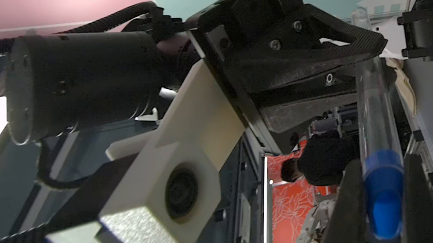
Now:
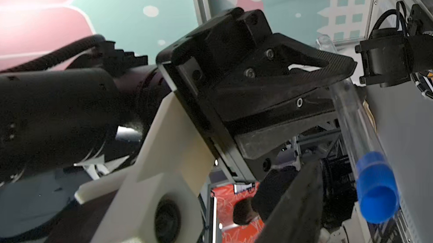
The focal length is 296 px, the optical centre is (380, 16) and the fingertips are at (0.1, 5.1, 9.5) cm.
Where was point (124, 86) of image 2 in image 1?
[168, 50]
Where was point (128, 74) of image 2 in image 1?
[173, 38]
